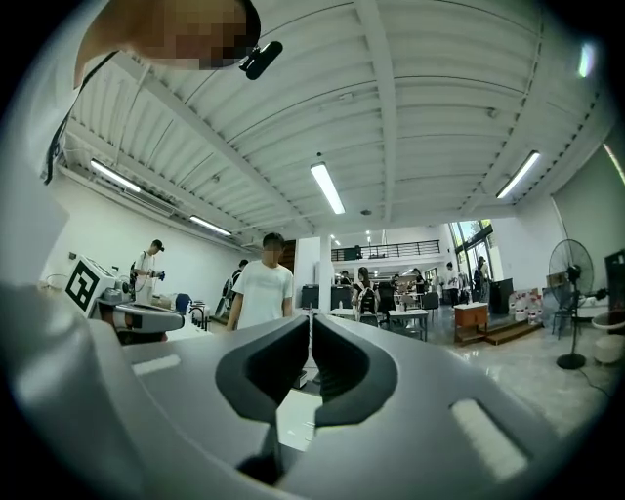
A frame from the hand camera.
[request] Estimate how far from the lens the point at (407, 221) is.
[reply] Its depth is about 3106mm.
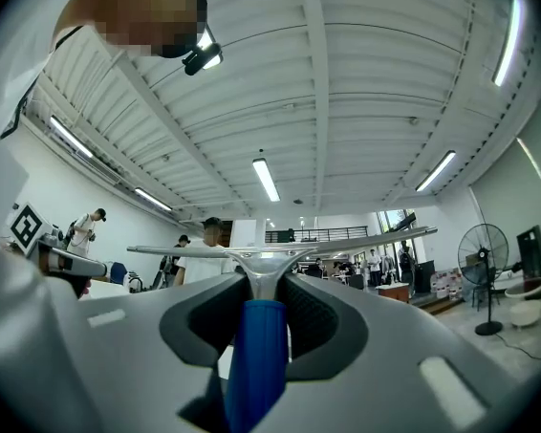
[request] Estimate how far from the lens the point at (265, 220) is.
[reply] Its depth is about 4157mm.
